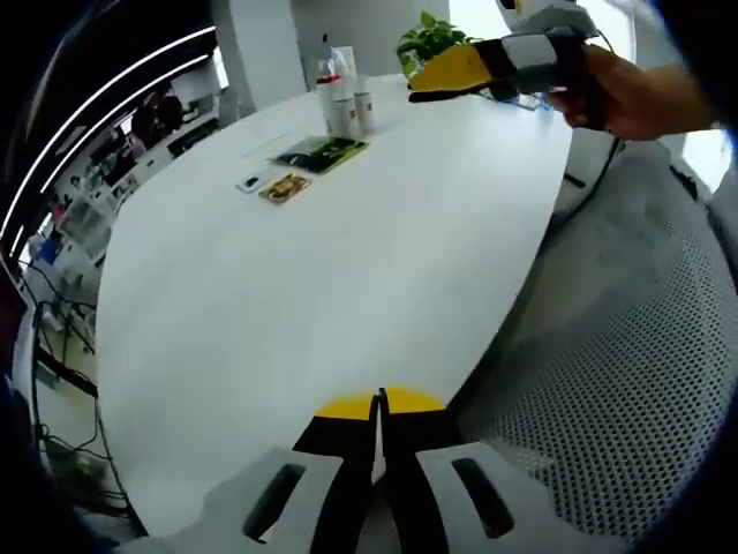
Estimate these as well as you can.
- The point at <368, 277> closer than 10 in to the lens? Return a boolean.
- True
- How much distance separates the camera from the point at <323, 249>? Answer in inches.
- 9.1 in
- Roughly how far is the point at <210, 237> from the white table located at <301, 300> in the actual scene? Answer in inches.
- 7.5 in
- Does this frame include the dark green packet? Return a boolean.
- True
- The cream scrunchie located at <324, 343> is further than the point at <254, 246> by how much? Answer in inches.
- This photo doesn't show any cream scrunchie.
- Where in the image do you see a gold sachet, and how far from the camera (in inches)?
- <286, 188>, 12.4 in
